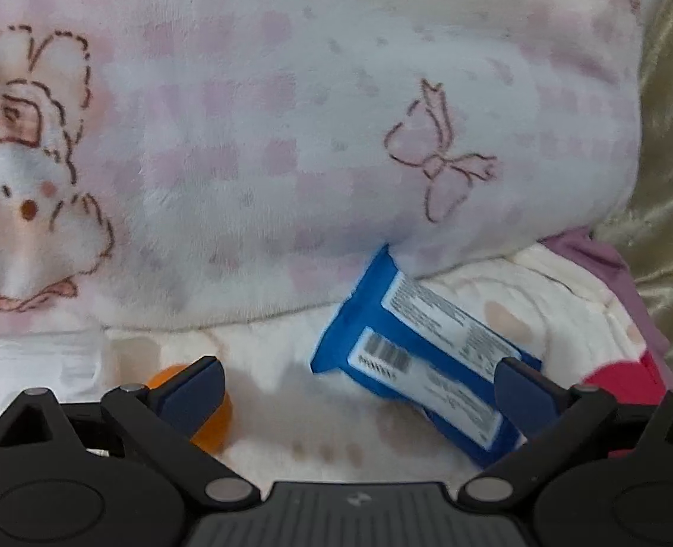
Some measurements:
Please report the distance between the lens and the surface at column 265, row 288. Use metres. About 0.224 metres from the camera.
Distance, the surface at column 233, row 206 to the surface at column 124, row 216, in metres? Around 0.049 metres, point to point.
Estimate the distance from the camera to the surface at column 262, row 48. Use metres. 0.172 metres from the camera.
What's the camera's distance to the surface at column 101, row 224, in metres? The camera is 0.169 metres from the surface at column 101, row 224.
Distance of the surface at column 259, row 329 from the lens, in metres? Roughly 0.228 metres.
Is the distance from the camera to the surface at column 183, row 334 smaller than the distance from the camera to the surface at column 124, row 216? no
Find the depth of the surface at column 233, row 206. Use metres. It's 0.194 metres away.
